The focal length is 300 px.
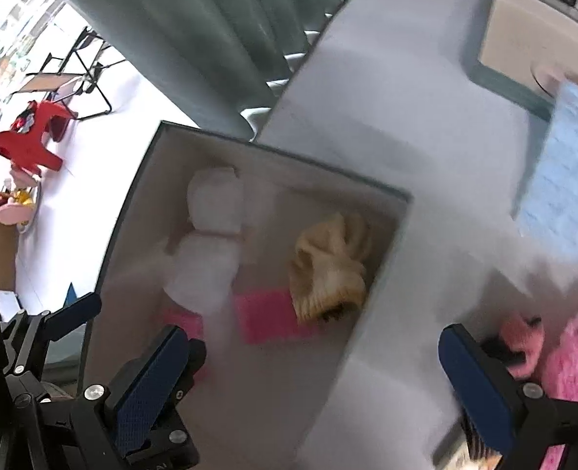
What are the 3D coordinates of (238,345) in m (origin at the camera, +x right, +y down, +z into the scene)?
(-0.048, 0.102, 0.263)

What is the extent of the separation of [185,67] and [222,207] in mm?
537

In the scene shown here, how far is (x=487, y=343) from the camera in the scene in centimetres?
17.9

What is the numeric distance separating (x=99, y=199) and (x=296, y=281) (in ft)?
4.187

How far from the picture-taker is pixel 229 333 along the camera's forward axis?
26.8cm

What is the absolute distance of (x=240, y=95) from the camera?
0.835 meters

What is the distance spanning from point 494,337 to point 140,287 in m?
0.311

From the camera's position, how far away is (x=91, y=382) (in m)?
0.221

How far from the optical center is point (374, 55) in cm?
28.0

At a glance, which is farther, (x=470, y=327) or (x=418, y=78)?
(x=418, y=78)

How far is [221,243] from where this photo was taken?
0.242 metres

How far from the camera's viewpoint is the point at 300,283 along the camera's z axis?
229 mm

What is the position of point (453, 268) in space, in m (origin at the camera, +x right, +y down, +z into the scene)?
(0.138, 0.028, 0.223)

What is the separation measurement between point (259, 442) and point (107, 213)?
118.2 centimetres

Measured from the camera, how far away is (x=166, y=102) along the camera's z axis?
3.714ft

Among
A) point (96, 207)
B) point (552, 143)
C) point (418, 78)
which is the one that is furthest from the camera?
point (96, 207)

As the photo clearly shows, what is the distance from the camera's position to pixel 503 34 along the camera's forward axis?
23.0 centimetres

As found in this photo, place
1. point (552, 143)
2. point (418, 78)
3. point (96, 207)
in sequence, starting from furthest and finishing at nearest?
1. point (96, 207)
2. point (418, 78)
3. point (552, 143)

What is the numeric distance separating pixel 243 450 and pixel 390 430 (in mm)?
146

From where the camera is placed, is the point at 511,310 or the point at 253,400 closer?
the point at 511,310

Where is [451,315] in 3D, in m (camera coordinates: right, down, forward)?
(0.134, 0.067, 0.217)

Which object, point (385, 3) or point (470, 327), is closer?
point (470, 327)

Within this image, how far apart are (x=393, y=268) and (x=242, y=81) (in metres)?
0.744
